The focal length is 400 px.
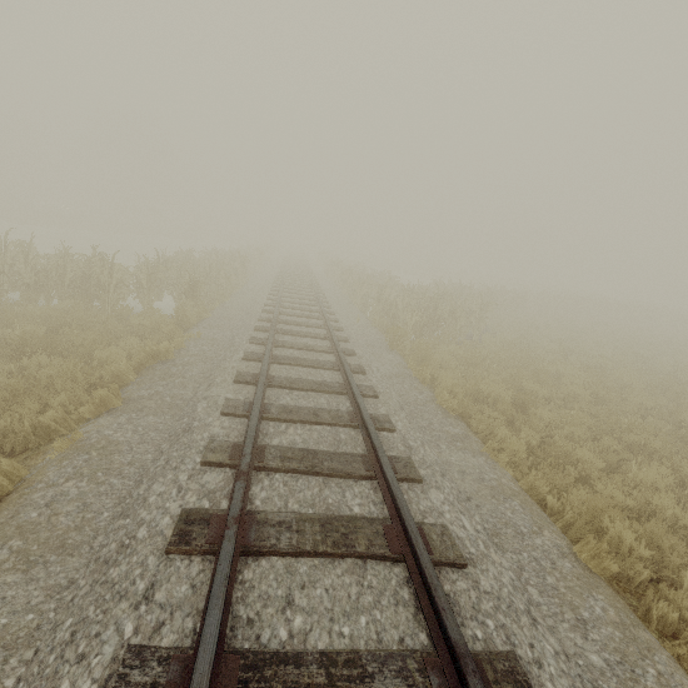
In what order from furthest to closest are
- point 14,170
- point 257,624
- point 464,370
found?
1. point 14,170
2. point 464,370
3. point 257,624

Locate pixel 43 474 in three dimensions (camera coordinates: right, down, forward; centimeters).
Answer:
(-314, 136, 415)

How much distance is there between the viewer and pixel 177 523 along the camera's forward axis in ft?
11.1

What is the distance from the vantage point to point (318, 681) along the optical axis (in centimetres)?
241

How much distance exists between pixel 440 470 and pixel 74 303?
10.0 meters

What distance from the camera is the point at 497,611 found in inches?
125

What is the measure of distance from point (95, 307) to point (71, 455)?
7652 millimetres

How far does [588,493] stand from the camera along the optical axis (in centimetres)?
604

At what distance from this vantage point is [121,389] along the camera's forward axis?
21.4 feet

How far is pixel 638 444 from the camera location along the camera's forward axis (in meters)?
7.62

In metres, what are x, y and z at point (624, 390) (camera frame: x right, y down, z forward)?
(8.07, 1.34, 11.78)

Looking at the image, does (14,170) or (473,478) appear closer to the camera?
(473,478)

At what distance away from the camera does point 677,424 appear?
372 inches

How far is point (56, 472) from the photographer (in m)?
4.13

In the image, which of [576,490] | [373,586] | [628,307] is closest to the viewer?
[373,586]

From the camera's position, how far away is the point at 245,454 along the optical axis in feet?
13.9

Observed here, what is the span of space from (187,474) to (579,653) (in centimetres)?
367

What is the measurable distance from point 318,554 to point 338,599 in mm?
409

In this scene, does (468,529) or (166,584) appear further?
(468,529)

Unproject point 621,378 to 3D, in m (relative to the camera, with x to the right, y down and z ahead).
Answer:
(8.48, 1.04, 12.52)

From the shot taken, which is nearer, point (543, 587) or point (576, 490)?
point (543, 587)
